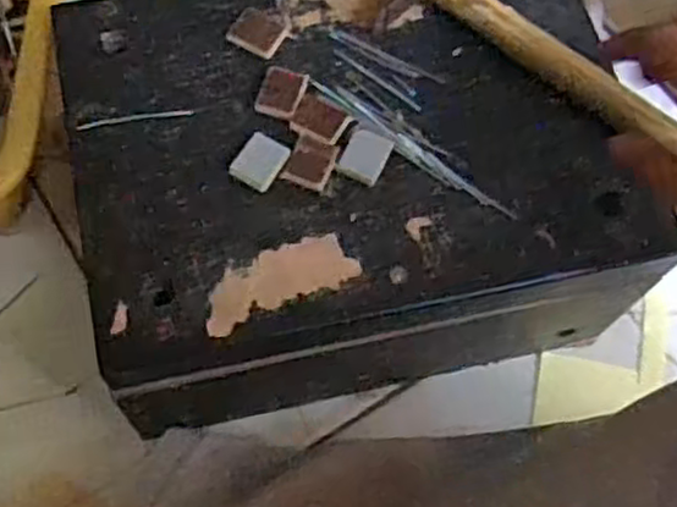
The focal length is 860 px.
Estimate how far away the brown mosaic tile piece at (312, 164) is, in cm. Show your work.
Edge pixels: (288, 157), (333, 172)
Actual span ≈ 2.3 cm
Apparent span = √((333 − 288)² + (172 − 157)²) = 47 px
Depth = focal length × actual span / apparent span = 860 × 2.3 / 47 = 42.1 cm
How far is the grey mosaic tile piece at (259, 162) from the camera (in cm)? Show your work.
Edge pixels: (273, 139), (245, 186)
Actual span ≈ 2.6 cm
Apparent span = √((273 − 245)² + (186 − 139)²) = 55 px
Depth = focal length × actual span / apparent span = 860 × 2.6 / 55 = 40.7 cm
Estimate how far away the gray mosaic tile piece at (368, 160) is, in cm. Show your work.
Edge pixels: (376, 133), (353, 180)
Actual span ≈ 2.5 cm
Apparent span = √((376 − 353)² + (180 − 133)²) = 52 px
Depth = focal length × actual span / apparent span = 860 × 2.5 / 52 = 41.3 cm
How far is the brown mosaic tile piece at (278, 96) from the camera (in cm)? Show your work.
Edge pixels: (289, 70), (272, 117)
Actual span ≈ 2.5 cm
Apparent span = √((289 − 272)² + (117 − 70)²) = 50 px
Depth = focal length × actual span / apparent span = 860 × 2.5 / 50 = 43.0 cm
